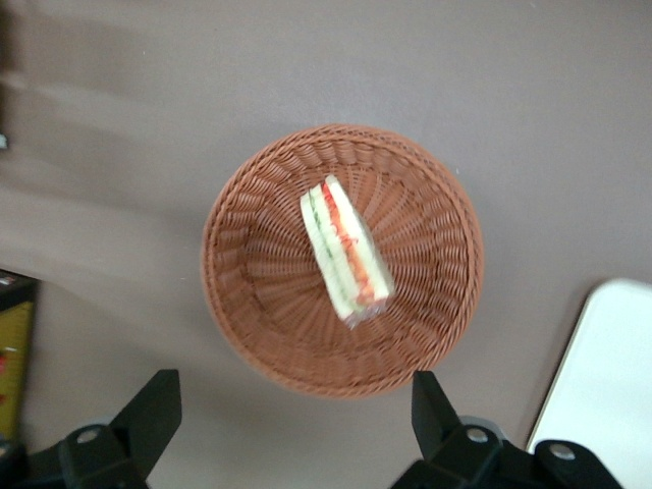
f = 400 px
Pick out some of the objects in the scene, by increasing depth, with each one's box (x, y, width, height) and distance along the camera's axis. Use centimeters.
1. wrapped sandwich: [301, 175, 93, 153], 34.4 cm
2. yellow and black box: [0, 270, 39, 169], 45.0 cm
3. brown wicker basket: [202, 124, 281, 273], 46.2 cm
4. white tray: [528, 279, 124, 210], 48.8 cm

